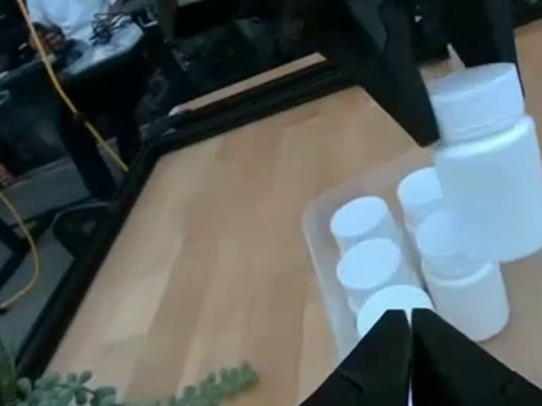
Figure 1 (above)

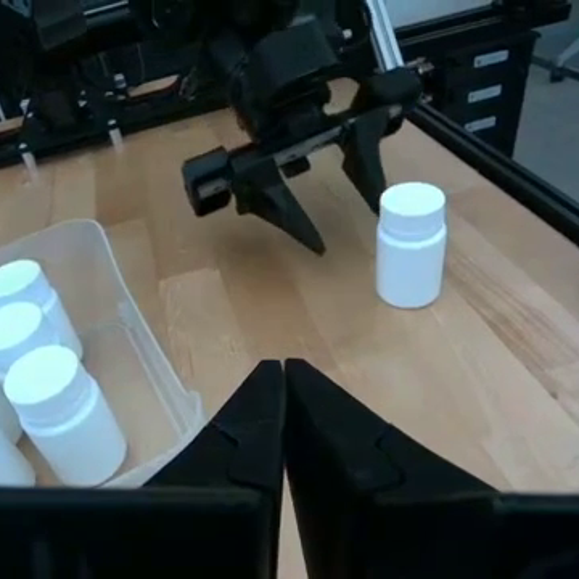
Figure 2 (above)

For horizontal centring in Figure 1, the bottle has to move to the left.
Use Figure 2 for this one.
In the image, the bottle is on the right.
